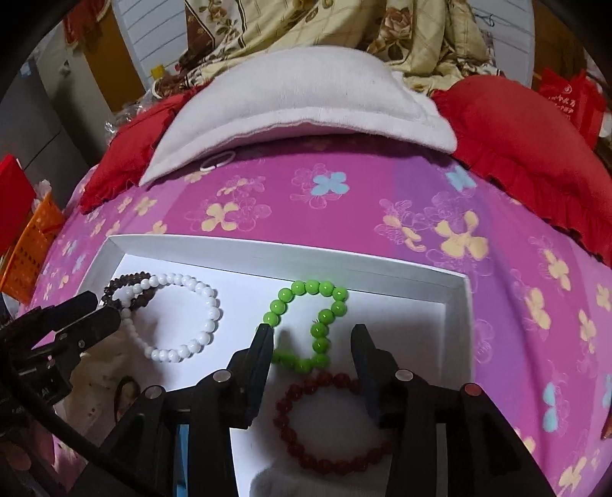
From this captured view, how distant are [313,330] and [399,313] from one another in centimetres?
5.4

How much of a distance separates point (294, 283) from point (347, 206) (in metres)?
0.086

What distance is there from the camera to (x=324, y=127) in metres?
0.210

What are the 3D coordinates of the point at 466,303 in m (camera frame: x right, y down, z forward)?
(0.082, 0.017, 0.101)

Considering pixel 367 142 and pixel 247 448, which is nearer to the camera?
pixel 247 448

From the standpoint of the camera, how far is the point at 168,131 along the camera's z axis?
0.262 meters

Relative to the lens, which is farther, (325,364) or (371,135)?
(371,135)

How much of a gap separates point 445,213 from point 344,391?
0.159 meters

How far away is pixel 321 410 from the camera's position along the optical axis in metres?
0.114

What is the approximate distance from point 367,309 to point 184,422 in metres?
0.117

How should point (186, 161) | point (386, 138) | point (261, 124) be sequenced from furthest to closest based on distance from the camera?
1. point (186, 161)
2. point (386, 138)
3. point (261, 124)

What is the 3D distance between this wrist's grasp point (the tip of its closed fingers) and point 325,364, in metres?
0.018

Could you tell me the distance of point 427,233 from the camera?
16.6 centimetres

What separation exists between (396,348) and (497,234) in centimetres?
12.9

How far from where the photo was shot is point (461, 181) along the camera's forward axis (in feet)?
0.597

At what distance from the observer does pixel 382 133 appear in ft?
0.626

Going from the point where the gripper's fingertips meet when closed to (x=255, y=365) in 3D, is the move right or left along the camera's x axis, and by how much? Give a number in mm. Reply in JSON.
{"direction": "left", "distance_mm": 22}

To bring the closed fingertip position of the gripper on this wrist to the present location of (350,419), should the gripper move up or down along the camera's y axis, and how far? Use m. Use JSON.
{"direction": "down", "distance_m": 0.044}

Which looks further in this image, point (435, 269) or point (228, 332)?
point (228, 332)

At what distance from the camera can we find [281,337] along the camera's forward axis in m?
0.141

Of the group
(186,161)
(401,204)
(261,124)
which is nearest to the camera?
(401,204)

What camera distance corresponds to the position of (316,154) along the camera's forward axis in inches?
9.69

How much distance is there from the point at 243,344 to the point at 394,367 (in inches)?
3.84

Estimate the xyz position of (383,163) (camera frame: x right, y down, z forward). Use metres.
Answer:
(0.078, -0.113, 0.219)

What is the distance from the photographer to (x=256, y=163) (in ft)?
0.847

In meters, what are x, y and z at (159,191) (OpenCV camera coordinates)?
(-0.216, -0.116, 0.279)

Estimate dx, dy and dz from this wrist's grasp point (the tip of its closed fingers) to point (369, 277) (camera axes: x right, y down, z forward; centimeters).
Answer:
(3.5, -3.3, 0.6)
